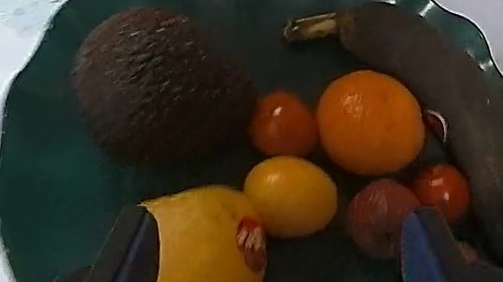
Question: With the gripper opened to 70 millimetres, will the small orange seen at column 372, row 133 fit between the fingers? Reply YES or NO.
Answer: YES.

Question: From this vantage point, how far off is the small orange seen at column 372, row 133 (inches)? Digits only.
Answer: 8.9

